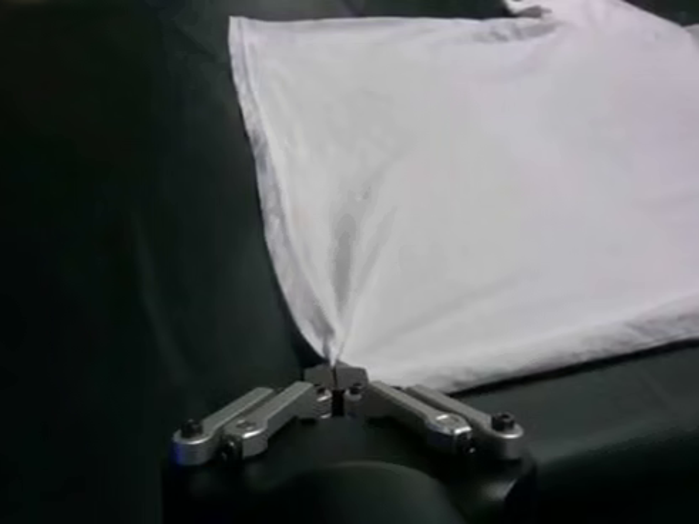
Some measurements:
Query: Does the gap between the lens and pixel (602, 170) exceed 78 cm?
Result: No
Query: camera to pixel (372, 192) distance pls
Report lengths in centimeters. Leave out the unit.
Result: 31.6
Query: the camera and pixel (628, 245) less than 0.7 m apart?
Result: Yes
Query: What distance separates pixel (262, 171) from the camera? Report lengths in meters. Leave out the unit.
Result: 0.319
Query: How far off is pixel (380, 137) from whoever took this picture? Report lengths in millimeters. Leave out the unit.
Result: 353
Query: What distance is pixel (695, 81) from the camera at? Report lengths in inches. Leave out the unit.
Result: 16.8
